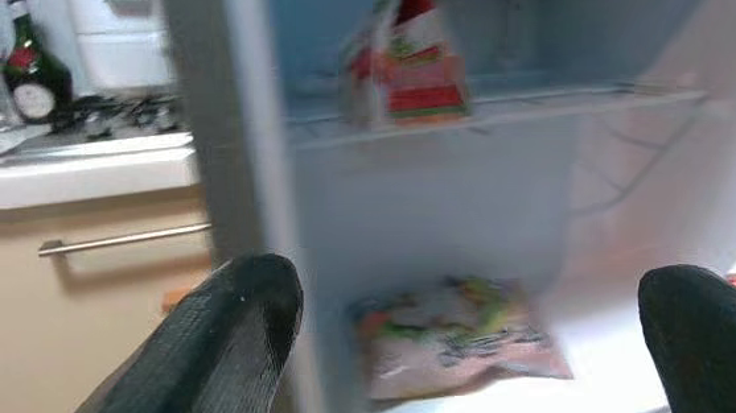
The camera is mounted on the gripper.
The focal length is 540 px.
<question>For a two-finger grasp, how wide is the flat packet at pixel (456, 333) (centimeters)?</question>
<answer>14.7</answer>
<question>For the log: distance between the flat packet at pixel (456, 333) and the red packet at pixel (403, 36) (centimeters)?</question>
<answer>21.9</answer>
<question>So which is further, the flat packet at pixel (456, 333) or the red packet at pixel (403, 36)?</question>
<answer>flat packet</answer>
